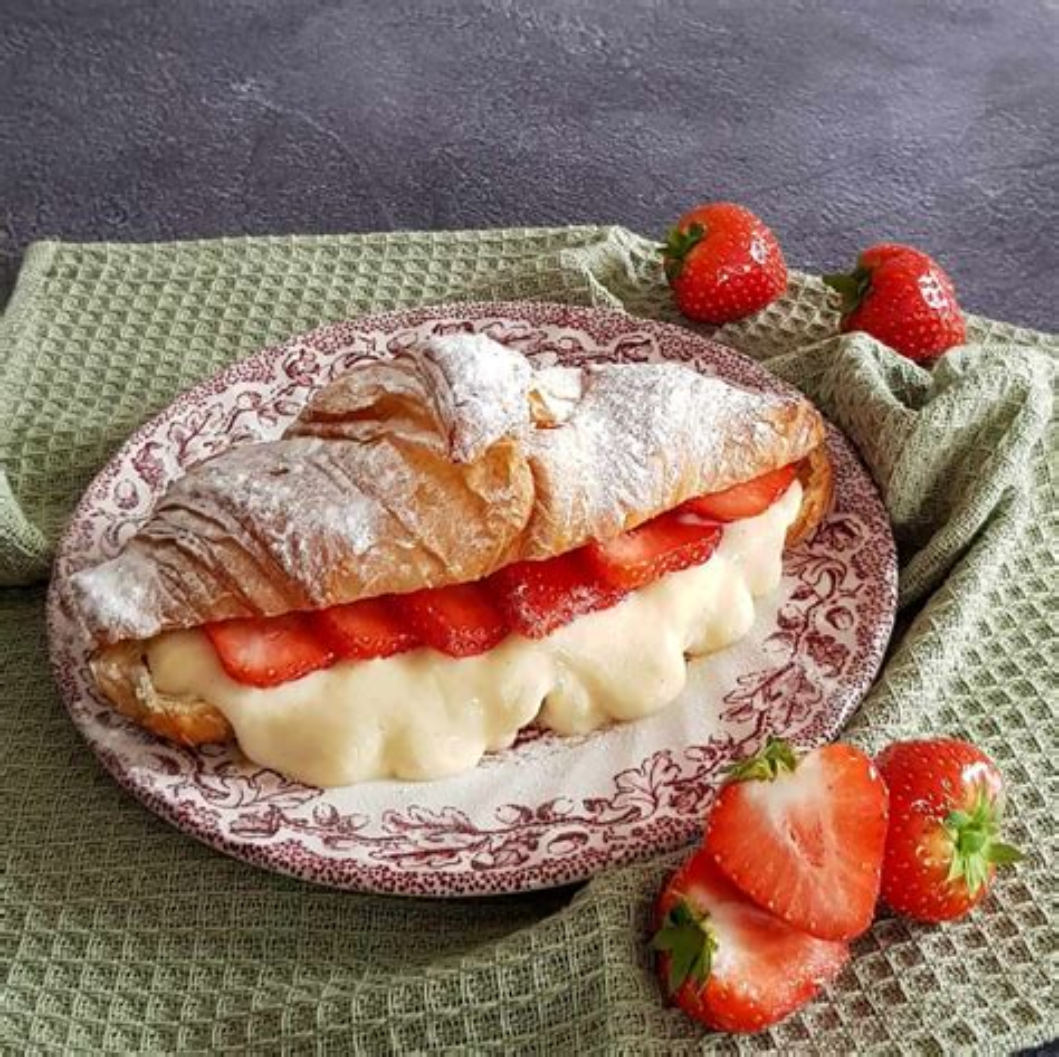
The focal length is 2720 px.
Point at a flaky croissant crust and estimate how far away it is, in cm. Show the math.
Pixel: (443, 483)
Endpoints: (74, 577), (805, 403)
Size in pixels = sqrt((805 - 74)^2 + (577 - 403)^2) = 751 px
True size: about 17.9 cm
Distance = focal length * true size / size in pixels = 2720 * 17.9 / 751 = 64.8 cm
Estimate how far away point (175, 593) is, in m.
0.633
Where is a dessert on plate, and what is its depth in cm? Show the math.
Pixel: (454, 562)
Endpoints: (92, 655), (829, 468)
Size in pixels = sqrt((829 - 92)^2 + (655 - 468)^2) = 760 px
True size: about 18.0 cm
Distance = focal length * true size / size in pixels = 2720 * 18.0 / 760 = 64.4 cm
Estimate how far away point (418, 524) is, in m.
0.635
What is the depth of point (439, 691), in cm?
63.5
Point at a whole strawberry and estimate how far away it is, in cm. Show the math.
Pixel: (941, 827)
Endpoints: (939, 919), (941, 740)
Size in pixels = sqrt((941 - 939)^2 + (919 - 740)^2) = 179 px
True size: about 3.9 cm
Distance = focal length * true size / size in pixels = 2720 * 3.9 / 179 = 59.3 cm
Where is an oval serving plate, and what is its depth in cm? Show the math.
Pixel: (546, 772)
Endpoints: (50, 644), (881, 658)
Size in pixels = sqrt((881 - 50)^2 + (658 - 644)^2) = 831 px
True size: about 19.5 cm
Distance = focal length * true size / size in pixels = 2720 * 19.5 / 831 = 63.8 cm
